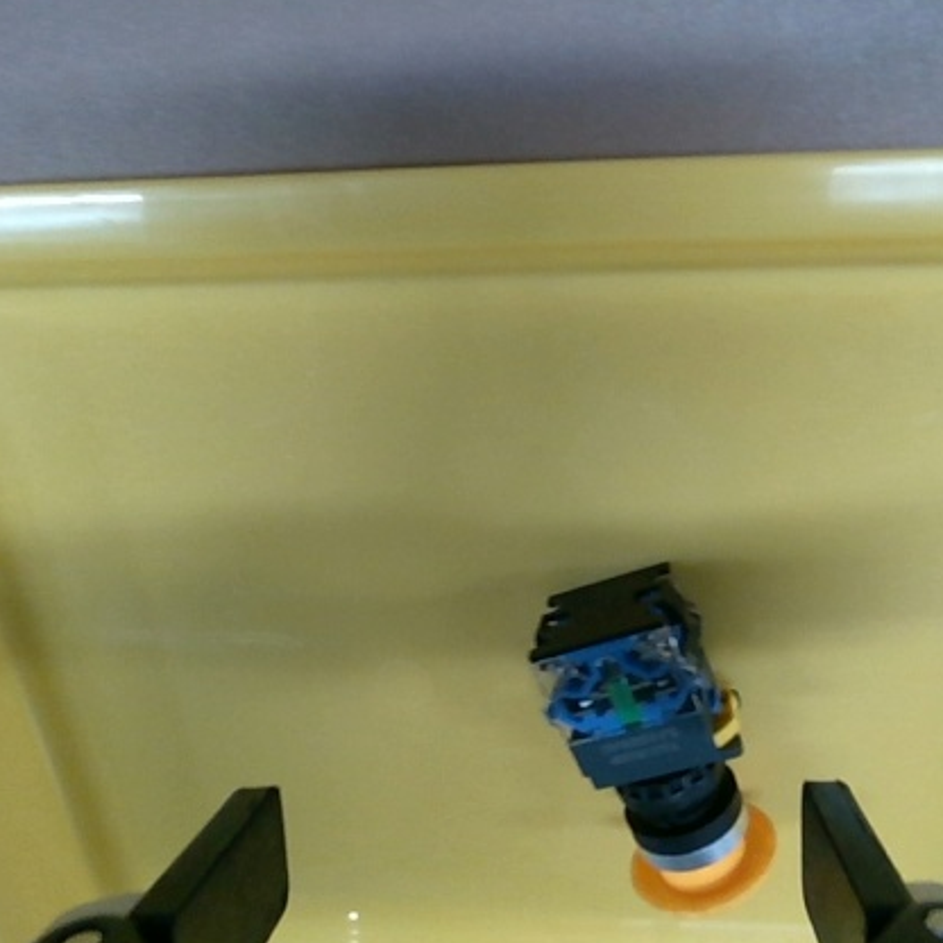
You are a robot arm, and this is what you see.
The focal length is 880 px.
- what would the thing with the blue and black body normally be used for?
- it looks like a push button switch, normally used to control a machine or electrical circuit.
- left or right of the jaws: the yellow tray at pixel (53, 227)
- left
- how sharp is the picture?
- a bit soft and blurry
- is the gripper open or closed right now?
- it's open, with its two fingers spread wide apart.
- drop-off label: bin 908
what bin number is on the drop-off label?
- the label says bin 908.
